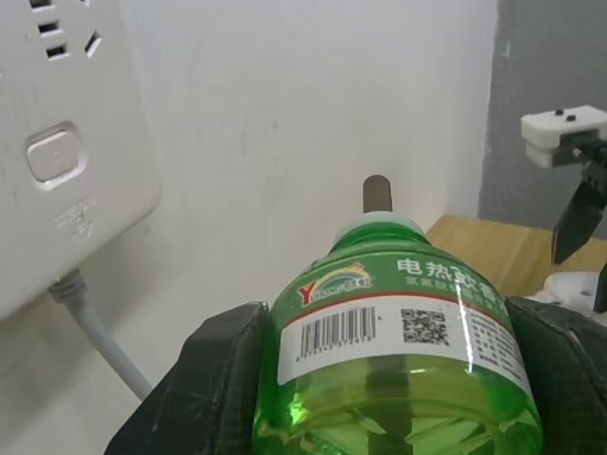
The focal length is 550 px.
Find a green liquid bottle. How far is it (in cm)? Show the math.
Location: (395, 415)
Edges: (263, 367), (522, 367)
Size in the image = 522 - 263 = 259 px
Actual size ~ 3.7 cm
Depth = focal length * actual size / size in the image = 550 * 3.7 / 259 = 7.9 cm
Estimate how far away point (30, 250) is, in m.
0.153
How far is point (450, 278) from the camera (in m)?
0.084
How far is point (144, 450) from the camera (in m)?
0.062
